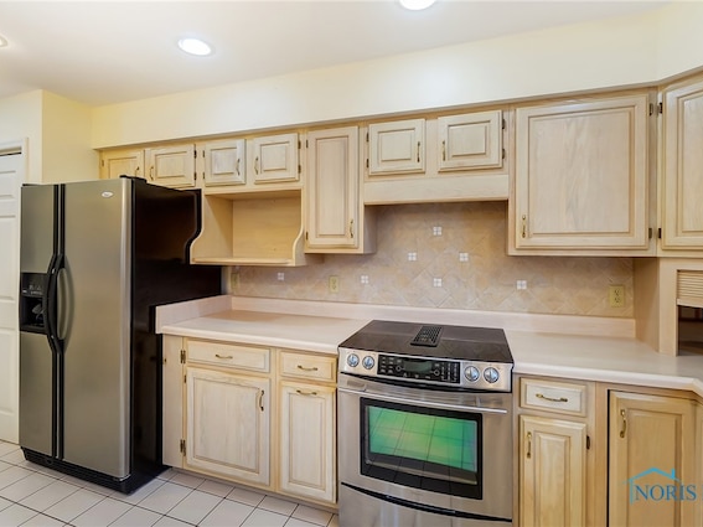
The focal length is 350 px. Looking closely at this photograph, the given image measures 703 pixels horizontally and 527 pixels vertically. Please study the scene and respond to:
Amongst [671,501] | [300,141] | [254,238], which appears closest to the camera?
[671,501]

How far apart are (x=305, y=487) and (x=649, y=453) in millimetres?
1569

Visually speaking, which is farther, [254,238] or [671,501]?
[254,238]

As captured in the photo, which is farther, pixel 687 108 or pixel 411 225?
pixel 411 225

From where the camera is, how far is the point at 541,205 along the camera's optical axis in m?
1.75

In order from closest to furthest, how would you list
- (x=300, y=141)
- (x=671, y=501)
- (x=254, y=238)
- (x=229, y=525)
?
(x=671, y=501), (x=229, y=525), (x=300, y=141), (x=254, y=238)

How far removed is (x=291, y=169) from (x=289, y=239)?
583 mm

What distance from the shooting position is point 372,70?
6.52 feet

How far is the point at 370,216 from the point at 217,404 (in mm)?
1443

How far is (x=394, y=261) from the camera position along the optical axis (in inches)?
92.5

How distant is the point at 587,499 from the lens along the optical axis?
4.65 feet

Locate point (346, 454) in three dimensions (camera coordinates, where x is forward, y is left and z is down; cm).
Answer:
(170, 2, 94)

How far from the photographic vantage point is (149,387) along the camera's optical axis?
214 centimetres

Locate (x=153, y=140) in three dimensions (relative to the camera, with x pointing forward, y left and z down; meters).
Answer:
(2.52, 1.40, -0.87)

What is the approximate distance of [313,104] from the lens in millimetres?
2110

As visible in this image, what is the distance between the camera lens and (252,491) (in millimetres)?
2044

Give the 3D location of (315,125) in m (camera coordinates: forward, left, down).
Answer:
(2.16, 0.22, -0.86)

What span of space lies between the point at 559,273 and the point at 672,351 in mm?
629

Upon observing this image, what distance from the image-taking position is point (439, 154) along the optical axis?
1.91m

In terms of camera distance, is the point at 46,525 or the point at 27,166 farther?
the point at 27,166

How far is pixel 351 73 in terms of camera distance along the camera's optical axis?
6.66 feet

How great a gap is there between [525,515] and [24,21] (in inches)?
128

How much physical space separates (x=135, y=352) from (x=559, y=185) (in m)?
2.49
